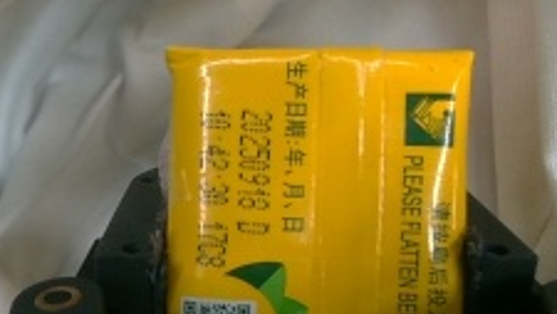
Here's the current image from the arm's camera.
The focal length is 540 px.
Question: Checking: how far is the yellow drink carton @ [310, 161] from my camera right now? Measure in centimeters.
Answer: 7.1

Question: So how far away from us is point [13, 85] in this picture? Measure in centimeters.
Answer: 15.9

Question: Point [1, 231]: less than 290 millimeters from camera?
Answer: yep

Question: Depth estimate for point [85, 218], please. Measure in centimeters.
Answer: 17.3

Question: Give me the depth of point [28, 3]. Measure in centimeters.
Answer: 14.6

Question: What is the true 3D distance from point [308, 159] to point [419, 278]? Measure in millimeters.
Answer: 22

